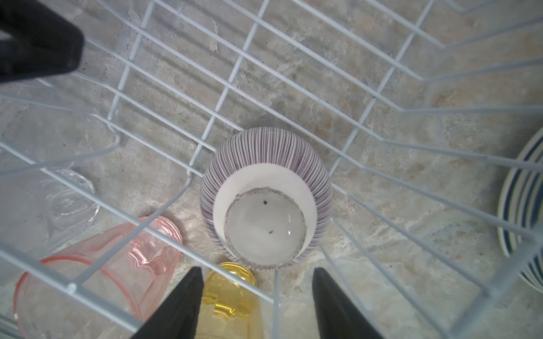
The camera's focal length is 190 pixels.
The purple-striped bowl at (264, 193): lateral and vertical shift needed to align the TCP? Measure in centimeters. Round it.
1 cm to the right and 3 cm up
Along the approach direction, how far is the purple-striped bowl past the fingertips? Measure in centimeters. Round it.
Approximately 3 cm
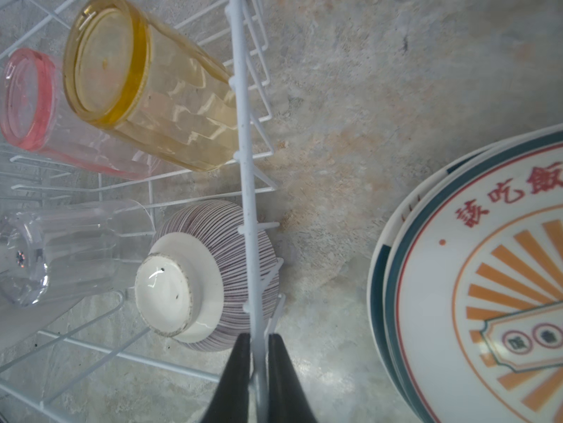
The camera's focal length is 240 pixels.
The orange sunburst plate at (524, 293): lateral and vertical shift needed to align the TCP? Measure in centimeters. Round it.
13 cm to the right and 0 cm up
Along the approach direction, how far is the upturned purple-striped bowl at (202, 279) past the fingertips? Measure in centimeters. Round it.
Approximately 5 cm
